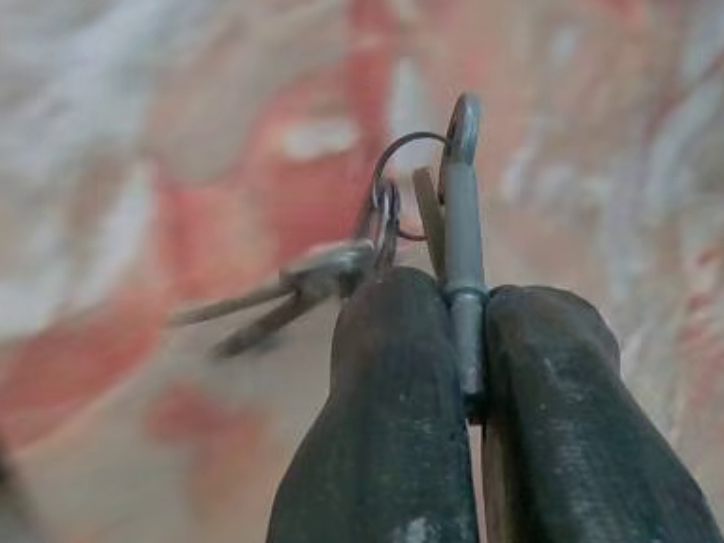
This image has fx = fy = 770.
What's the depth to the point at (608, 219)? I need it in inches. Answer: approximately 11.5 in
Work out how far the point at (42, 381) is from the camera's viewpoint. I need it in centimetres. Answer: approximately 18.5 cm
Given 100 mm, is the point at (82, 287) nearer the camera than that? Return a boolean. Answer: false
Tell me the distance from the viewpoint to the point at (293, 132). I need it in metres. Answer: approximately 0.200 m
